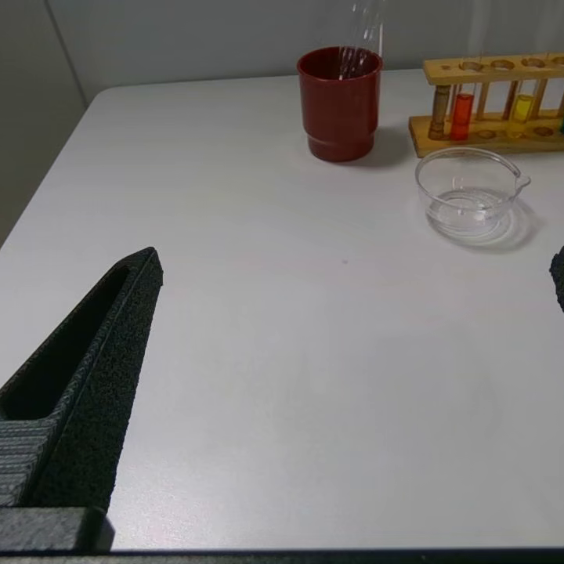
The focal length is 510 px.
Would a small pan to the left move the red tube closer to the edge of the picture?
yes
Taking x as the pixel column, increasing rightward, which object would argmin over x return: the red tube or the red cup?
the red cup
